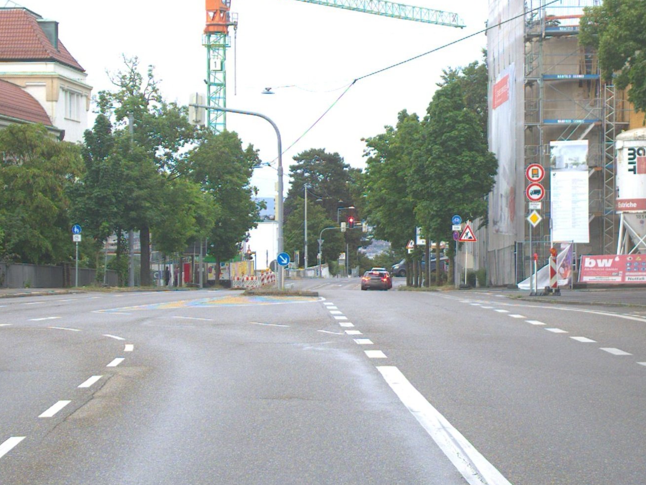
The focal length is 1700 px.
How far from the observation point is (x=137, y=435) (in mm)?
13187

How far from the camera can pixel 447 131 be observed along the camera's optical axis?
76.6 meters

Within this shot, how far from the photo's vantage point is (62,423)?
1395 centimetres

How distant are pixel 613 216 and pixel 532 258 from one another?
5930mm

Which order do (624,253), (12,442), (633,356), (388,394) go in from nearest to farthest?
(12,442)
(388,394)
(633,356)
(624,253)

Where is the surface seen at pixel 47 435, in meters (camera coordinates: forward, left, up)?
(13.22, 2.15, -1.49)

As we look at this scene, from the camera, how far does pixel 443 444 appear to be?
12748mm

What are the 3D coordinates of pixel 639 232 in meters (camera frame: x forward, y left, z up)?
(72.65, -13.55, 0.42)

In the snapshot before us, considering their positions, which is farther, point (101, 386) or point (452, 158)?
point (452, 158)

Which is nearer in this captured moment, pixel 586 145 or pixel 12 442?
pixel 12 442

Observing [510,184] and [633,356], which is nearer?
[633,356]

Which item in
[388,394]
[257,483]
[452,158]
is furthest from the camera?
[452,158]

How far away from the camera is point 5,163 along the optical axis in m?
79.7

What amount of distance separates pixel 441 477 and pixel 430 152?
6690 cm

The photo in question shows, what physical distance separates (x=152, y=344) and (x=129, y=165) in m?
54.0

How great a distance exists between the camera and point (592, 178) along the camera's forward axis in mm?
72008

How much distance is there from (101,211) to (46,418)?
63.8 m

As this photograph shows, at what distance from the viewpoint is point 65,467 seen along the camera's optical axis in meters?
11.2

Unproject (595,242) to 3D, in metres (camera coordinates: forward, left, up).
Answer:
(76.80, -12.31, -0.02)

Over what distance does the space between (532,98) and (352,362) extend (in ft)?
188

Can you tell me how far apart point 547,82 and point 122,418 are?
6546 cm

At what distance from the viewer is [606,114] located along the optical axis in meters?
76.5

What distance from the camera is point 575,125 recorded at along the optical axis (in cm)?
7719
